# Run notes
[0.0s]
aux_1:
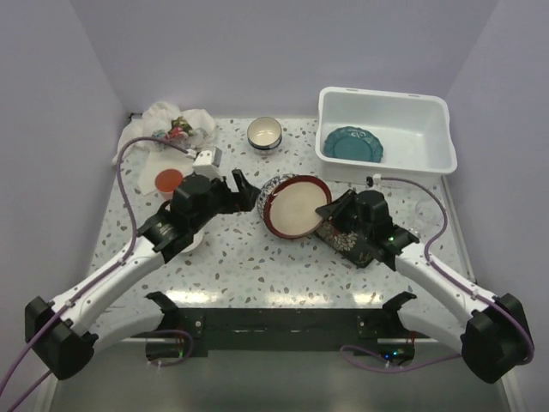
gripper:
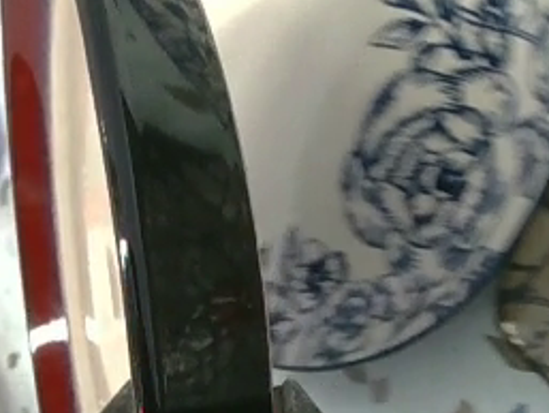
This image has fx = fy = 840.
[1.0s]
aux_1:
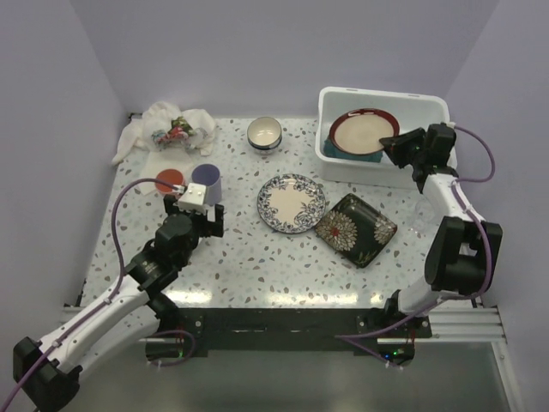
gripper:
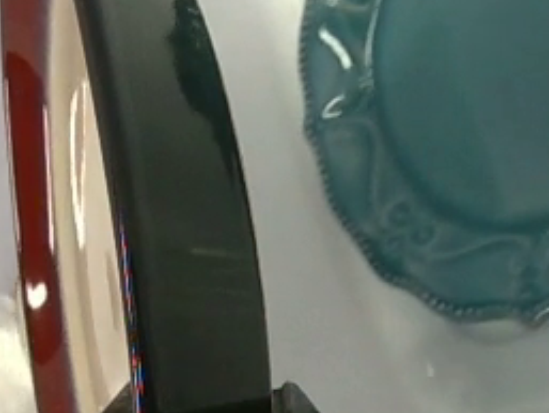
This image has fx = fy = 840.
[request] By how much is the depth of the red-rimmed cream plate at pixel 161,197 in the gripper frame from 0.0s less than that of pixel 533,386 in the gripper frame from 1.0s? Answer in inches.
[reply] 8.7
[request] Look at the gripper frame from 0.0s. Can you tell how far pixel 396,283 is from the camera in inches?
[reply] 10.3
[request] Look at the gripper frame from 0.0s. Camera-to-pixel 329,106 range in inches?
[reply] 11.3
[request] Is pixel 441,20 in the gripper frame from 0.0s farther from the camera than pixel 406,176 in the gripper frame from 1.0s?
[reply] No
